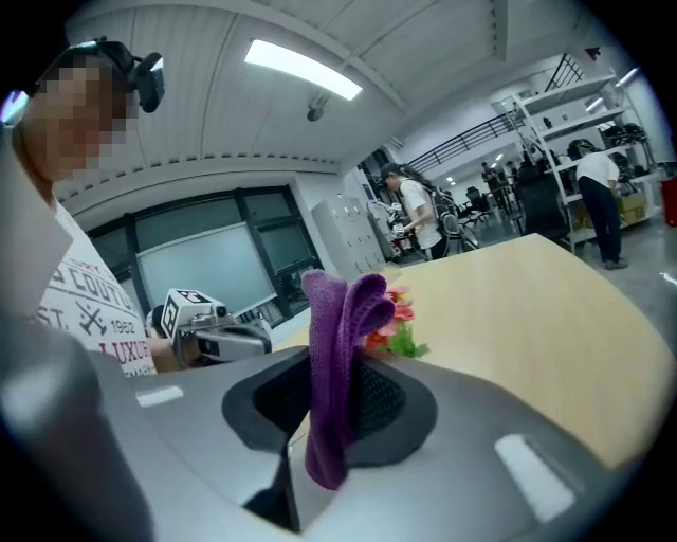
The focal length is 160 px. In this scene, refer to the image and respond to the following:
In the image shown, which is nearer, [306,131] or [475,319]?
[475,319]

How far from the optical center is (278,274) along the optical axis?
8.269 feet

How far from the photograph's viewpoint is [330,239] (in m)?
2.61

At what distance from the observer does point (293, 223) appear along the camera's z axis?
292.4cm

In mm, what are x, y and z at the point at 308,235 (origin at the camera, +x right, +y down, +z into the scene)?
(-500, -603, 2961)

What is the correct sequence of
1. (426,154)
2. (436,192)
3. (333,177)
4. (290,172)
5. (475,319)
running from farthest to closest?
(426,154)
(333,177)
(290,172)
(436,192)
(475,319)

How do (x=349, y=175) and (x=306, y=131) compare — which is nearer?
(x=306, y=131)

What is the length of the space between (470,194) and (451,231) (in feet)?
17.14

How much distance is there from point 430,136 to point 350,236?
24.644 feet

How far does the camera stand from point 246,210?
7.601 ft

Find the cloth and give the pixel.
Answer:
(336, 361)

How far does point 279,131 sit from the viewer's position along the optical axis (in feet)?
5.99

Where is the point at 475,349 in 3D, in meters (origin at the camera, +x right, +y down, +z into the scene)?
(0.272, 0.160, 0.230)

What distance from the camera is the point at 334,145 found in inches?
104.41

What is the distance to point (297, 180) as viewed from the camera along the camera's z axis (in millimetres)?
2694

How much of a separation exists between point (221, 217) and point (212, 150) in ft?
3.32

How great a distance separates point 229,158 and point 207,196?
2.214 feet

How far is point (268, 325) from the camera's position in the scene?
206.3 cm
